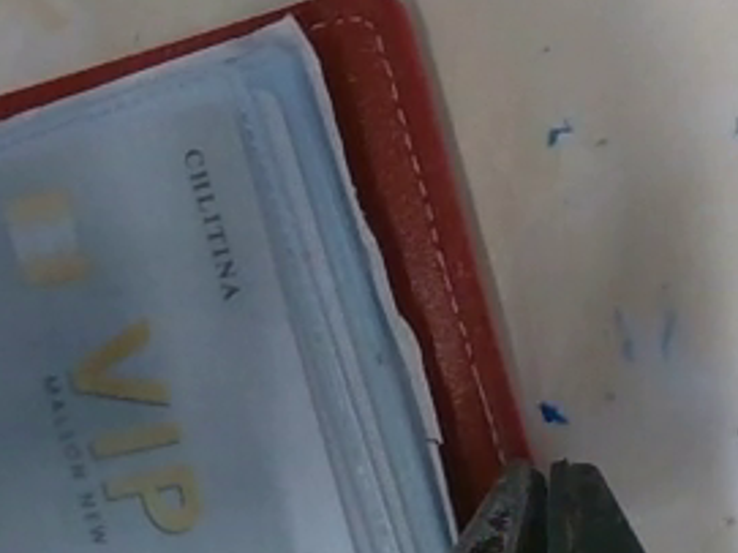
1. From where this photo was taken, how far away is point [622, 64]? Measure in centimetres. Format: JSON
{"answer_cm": 14.1}
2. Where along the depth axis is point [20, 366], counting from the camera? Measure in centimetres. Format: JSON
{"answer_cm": 15.9}
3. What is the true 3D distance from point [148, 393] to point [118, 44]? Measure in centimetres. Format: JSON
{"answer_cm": 4.5}
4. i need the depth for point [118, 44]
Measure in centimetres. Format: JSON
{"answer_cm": 15.9}
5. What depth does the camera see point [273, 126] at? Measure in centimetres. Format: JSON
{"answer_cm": 14.9}
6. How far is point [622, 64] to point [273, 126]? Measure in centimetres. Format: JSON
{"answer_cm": 4.3}
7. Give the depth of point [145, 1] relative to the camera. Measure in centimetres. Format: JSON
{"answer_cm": 15.8}
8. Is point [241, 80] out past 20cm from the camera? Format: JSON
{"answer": false}
